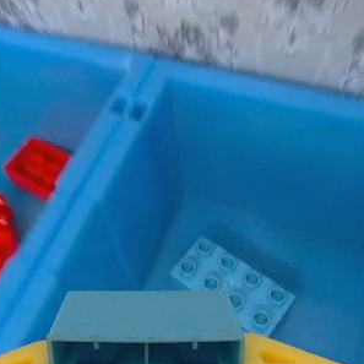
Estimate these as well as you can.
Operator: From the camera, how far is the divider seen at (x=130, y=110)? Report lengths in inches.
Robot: About 9.0 in.
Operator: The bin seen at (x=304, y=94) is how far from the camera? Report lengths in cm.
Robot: About 22.7 cm.
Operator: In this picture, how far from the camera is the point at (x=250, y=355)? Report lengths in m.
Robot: About 0.082 m.
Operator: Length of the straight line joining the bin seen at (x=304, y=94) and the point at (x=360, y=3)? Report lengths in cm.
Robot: About 4.5 cm.
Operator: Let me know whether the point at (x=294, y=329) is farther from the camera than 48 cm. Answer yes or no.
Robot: No.
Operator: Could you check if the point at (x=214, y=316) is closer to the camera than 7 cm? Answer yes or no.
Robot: No.
